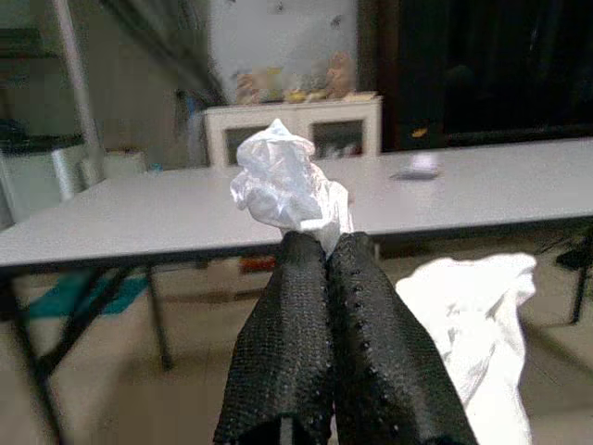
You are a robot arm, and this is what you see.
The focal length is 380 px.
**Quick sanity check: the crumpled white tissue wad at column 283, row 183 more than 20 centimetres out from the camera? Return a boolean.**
false

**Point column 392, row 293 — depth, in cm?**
7.2 centimetres

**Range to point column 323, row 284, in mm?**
73 millimetres

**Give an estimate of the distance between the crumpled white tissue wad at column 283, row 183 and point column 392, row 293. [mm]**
43 millimetres

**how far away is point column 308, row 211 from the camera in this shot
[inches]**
3.8 inches

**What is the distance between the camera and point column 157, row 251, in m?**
0.577 metres

